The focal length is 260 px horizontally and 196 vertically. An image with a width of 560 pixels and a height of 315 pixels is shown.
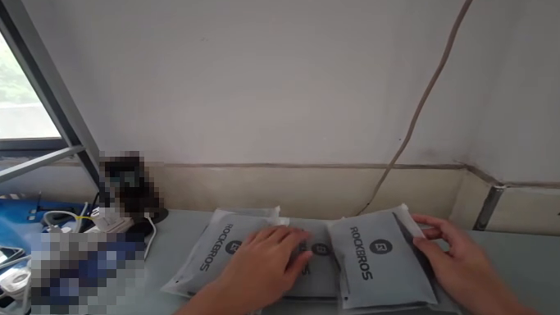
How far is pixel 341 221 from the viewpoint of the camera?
0.47 meters

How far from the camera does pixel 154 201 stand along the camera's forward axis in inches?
21.00

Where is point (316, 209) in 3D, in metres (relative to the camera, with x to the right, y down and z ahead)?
(0.081, 0.154, 0.600)

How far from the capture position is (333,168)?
55.0cm

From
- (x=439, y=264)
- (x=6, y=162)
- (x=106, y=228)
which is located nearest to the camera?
(x=439, y=264)

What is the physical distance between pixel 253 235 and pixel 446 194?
420mm

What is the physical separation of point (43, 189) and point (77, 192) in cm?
9.0

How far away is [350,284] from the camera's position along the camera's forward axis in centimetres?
34.6

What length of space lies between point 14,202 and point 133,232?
0.54 m

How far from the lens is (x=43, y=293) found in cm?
40.9

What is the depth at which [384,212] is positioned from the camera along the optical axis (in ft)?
1.48

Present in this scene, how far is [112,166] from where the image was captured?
0.48m

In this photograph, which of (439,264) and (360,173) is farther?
(360,173)

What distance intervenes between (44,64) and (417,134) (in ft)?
2.28

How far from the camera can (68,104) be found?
18.13 inches

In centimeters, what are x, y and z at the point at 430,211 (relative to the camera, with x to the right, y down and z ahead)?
(32.4, 15.3, 60.3)

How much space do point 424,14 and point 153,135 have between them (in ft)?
1.80

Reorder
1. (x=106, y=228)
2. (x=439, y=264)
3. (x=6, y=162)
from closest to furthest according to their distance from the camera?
(x=439, y=264) → (x=106, y=228) → (x=6, y=162)

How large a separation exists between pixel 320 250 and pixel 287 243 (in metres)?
0.10

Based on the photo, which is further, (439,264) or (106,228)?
(106,228)

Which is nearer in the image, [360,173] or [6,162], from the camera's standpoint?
[360,173]

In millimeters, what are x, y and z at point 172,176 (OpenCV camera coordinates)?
(-284, 67, 665)

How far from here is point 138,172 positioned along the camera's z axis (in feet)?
1.69
